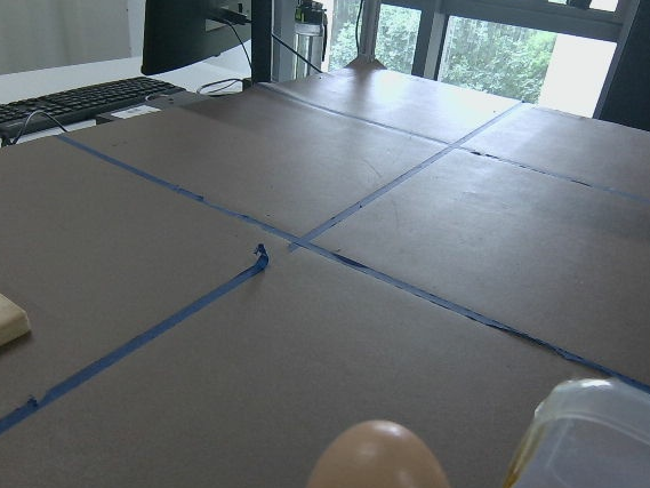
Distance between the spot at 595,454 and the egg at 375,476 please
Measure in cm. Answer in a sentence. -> The estimated distance from the egg at 375,476 to the spot at 595,454 is 17.6 centimetres.
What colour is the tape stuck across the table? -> Blue
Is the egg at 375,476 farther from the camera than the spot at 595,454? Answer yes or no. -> no
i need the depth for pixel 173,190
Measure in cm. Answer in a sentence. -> In camera coordinates, pixel 173,190 has a depth of 60.0 centimetres.
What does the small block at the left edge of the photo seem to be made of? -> It seems to be made of light-coloured wood.
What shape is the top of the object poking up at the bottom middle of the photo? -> Rounded, like an egg
